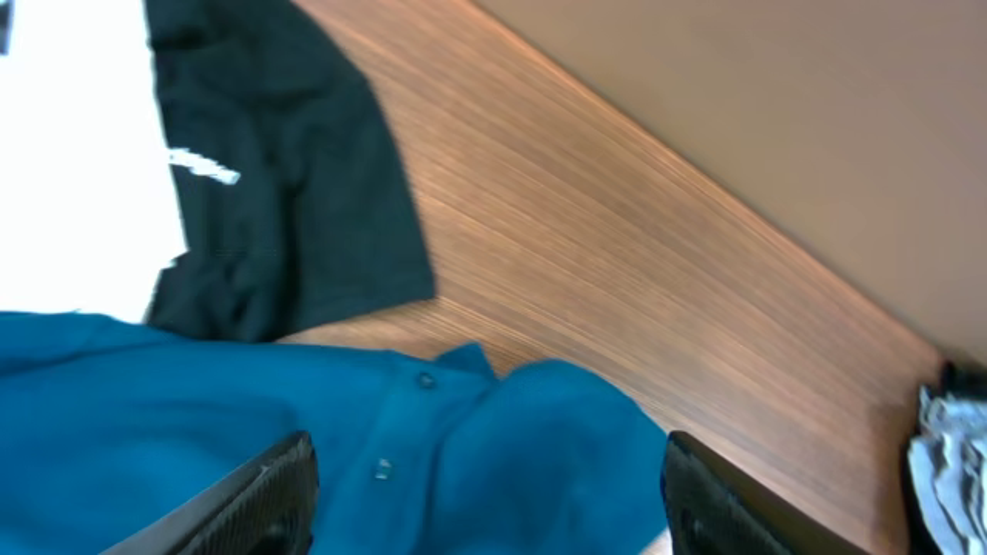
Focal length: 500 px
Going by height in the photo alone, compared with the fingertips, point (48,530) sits lower.
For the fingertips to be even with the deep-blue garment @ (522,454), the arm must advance 165 mm.
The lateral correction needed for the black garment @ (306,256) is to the left.
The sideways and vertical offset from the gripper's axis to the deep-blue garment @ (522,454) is 18 mm right and 168 mm down.
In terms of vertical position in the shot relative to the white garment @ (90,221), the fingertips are further down.
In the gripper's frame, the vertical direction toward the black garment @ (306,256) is down.
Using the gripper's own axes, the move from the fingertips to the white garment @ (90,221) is 235 mm left, 25 mm down and 202 mm forward.
